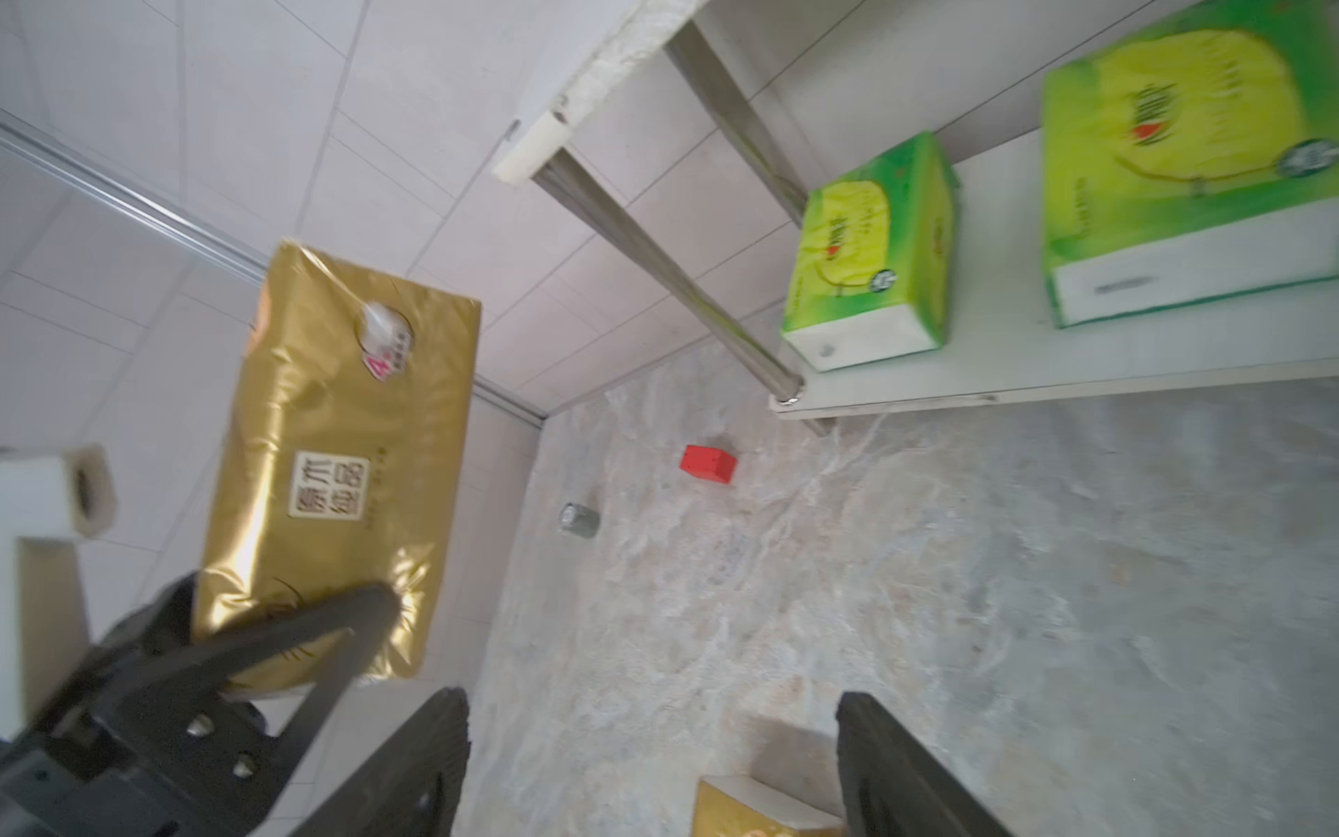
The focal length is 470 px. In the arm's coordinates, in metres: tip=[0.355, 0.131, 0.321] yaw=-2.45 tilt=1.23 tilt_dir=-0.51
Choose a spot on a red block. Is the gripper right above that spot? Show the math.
Red block: pixel (710, 463)
Where the gripper would land: (1029, 772)
Gap right in the image ≈ -0.186 m
Gap up in the image ≈ 0.266 m
Image right, in the arm's axes = (cos(yaw), sin(yaw)) = (cos(-2.45), sin(-2.45)) = (-0.770, -0.638)
Image up, in the arm's axes = (-sin(yaw), cos(yaw)) = (0.638, -0.770)
Move = gap right × image right + gap up × image up = -0.186 × (-0.770, -0.638) + 0.266 × (0.638, -0.770) = (0.313, -0.086) m
Target = tip + move = (0.355, 0.131) + (0.313, -0.086) = (0.668, 0.045) m
Length of the move = √(0.313² + (-0.086)²) = 0.325 m
Lined up (within 0.02 m)? 0.325 ≥ 0.02, so no
